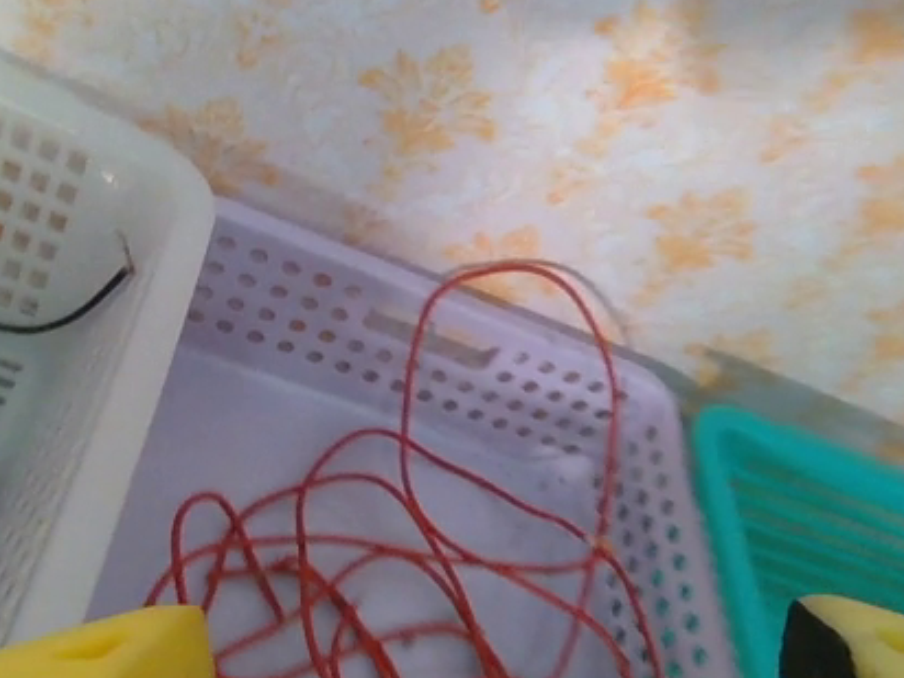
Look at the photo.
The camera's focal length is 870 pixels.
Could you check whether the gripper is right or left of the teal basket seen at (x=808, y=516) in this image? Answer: left
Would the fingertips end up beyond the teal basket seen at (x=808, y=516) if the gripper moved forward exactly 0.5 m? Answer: yes
